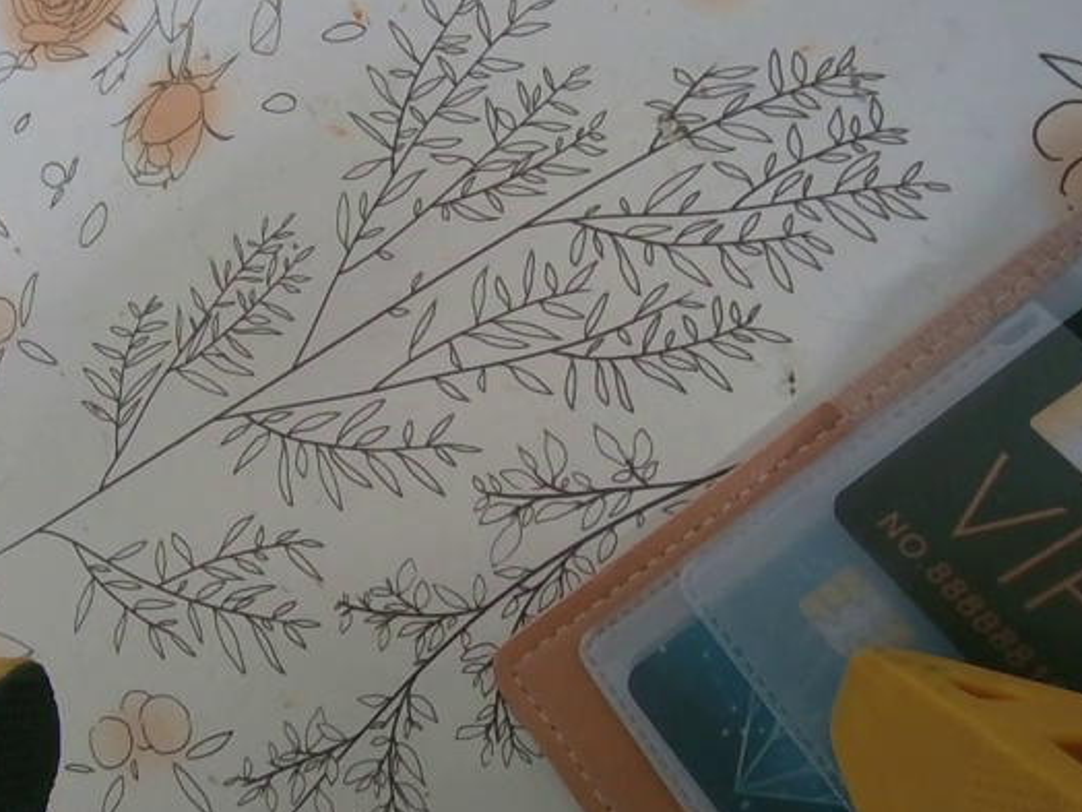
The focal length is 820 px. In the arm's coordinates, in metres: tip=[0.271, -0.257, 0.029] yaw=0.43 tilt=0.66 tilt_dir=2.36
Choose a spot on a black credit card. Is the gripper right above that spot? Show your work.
Black credit card: pixel (979, 515)
Going straight down, the gripper lands at: (486, 664)
Gap right in the image: about 0.060 m
Gap up in the image: about 0.020 m
Image right, in the arm's axes = (cos(yaw), sin(yaw)) = (cos(0.43), sin(0.43)) = (0.909, 0.417)
Image up, in the arm's axes = (-sin(yaw), cos(yaw)) = (-0.417, 0.909)
Move = gap right * image right + gap up * image up = 0.060 * (0.909, 0.417) + 0.020 * (-0.417, 0.909) = (0.046, 0.043) m
Target = tip + move = (0.271, -0.257) + (0.046, 0.043) = (0.317, -0.214) m
Length of the move = sqrt(0.046^2 + 0.043^2) = 0.063 m
Lined up (within 0.02 m)? 0.063 >= 0.02, so no
